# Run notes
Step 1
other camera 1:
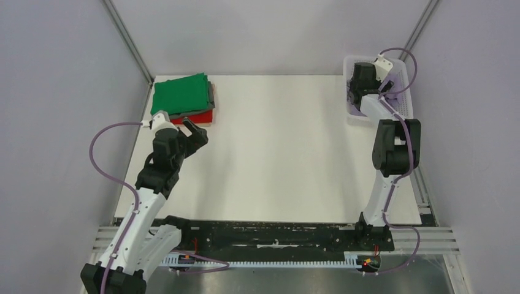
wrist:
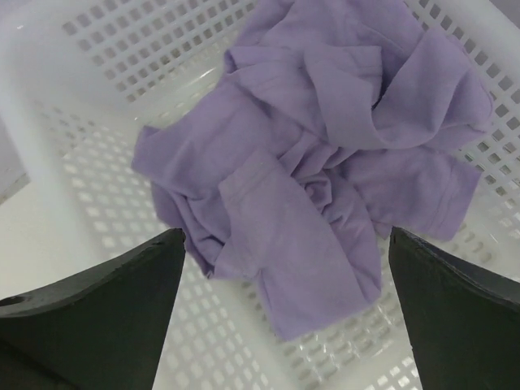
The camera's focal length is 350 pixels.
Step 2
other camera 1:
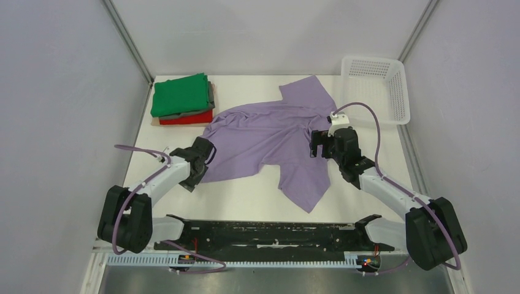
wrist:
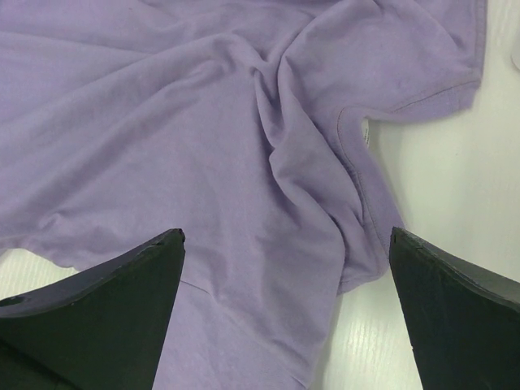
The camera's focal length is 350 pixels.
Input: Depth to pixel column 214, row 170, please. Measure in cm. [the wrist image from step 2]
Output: roughly 25.7 centimetres
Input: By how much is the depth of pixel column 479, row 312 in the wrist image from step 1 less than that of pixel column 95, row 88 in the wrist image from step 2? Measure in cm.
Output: 20.5 centimetres
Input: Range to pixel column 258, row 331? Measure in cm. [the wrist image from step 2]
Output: roughly 23.1 centimetres
